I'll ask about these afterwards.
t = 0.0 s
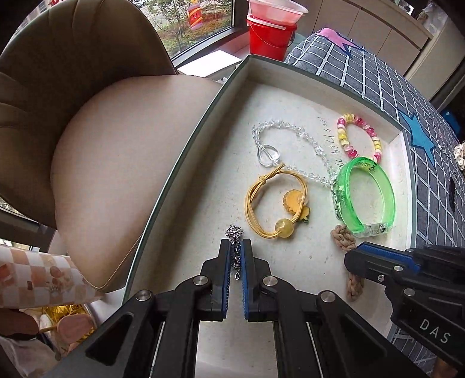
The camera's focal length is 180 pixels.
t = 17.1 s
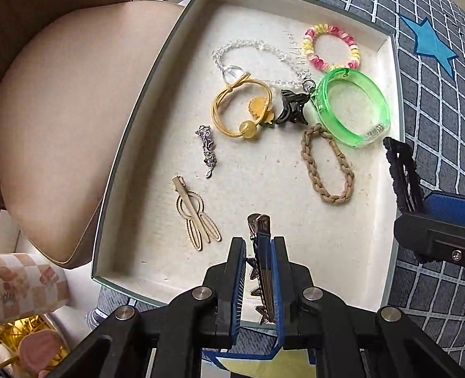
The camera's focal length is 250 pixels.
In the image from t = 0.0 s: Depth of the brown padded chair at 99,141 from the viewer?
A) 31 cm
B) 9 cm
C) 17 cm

A

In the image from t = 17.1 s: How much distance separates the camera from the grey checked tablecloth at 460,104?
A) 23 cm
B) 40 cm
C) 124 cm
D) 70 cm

A

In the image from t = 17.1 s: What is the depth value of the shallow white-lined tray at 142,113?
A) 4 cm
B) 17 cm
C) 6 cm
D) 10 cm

B

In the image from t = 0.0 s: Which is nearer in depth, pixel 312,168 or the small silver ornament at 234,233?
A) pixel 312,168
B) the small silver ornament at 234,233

B

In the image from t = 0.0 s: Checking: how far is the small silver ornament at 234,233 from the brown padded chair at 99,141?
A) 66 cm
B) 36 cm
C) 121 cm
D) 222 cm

B

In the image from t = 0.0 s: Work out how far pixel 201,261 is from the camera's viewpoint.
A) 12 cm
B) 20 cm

A

